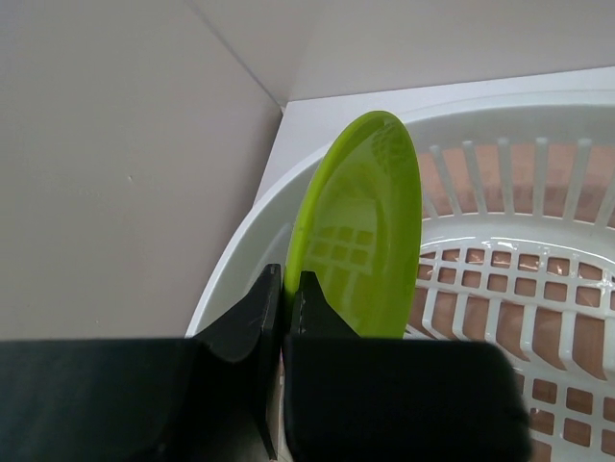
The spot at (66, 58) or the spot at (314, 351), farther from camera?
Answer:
The spot at (66, 58).
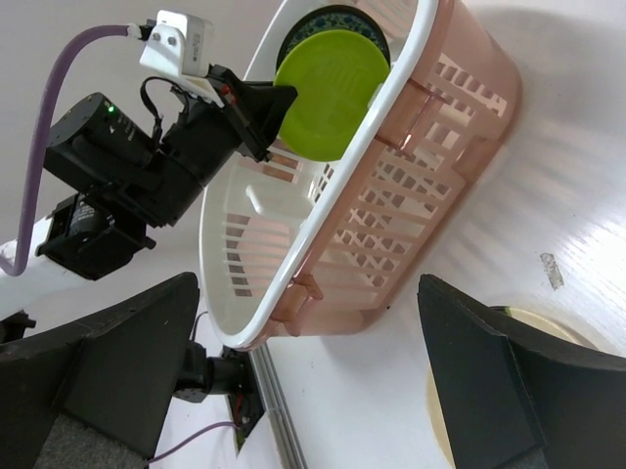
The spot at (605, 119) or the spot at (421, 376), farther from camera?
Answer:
The spot at (421, 376).
